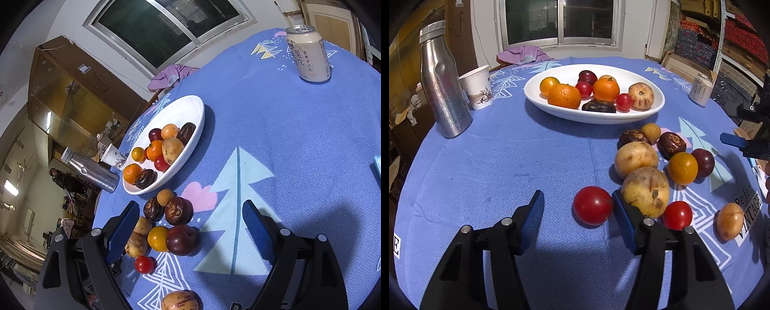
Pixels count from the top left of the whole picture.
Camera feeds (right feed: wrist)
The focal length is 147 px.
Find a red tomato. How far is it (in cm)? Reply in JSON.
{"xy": [592, 205], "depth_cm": 9.8}
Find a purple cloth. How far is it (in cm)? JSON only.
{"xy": [524, 55], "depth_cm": 81.3}
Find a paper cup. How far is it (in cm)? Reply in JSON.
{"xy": [478, 87], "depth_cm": 21.7}
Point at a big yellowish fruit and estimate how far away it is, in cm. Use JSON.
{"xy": [646, 190], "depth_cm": 9.9}
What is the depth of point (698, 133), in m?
0.208
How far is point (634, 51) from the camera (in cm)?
114.3
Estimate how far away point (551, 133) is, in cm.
19.3
